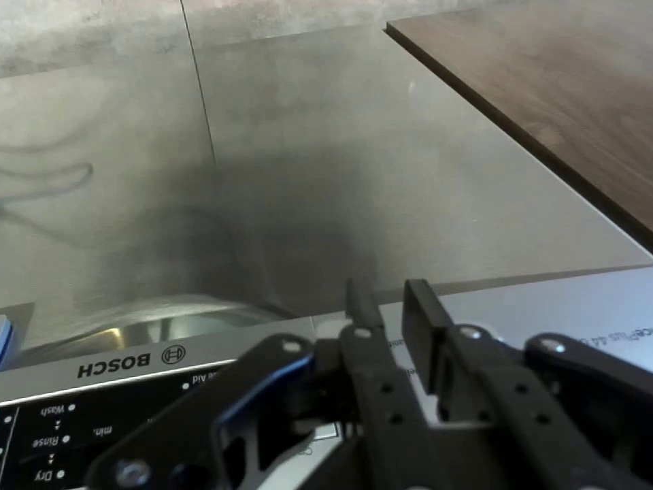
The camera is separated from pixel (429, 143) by 0.429 meters.
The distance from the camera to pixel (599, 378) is 0.111 meters.
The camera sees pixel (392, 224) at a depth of 0.337 meters.
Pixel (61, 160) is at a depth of 0.473 meters.
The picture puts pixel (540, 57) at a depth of 0.596 meters.
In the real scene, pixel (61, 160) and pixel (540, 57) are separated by 0.537 meters, point to point.
